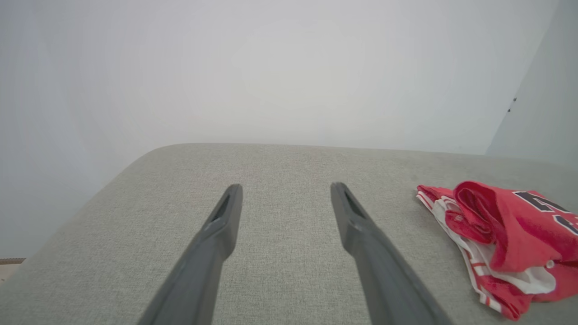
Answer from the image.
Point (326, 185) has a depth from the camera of 35.5 cm.
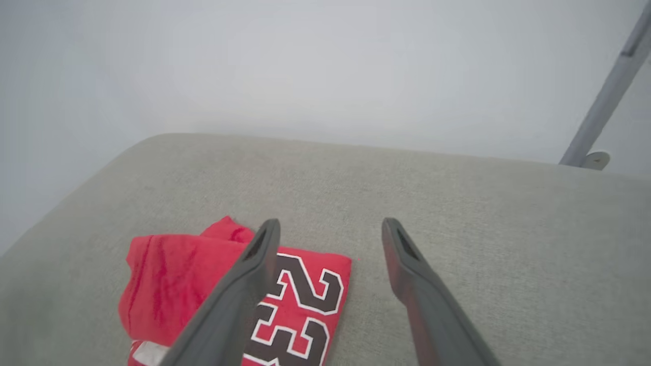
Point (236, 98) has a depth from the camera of 66.9 cm.
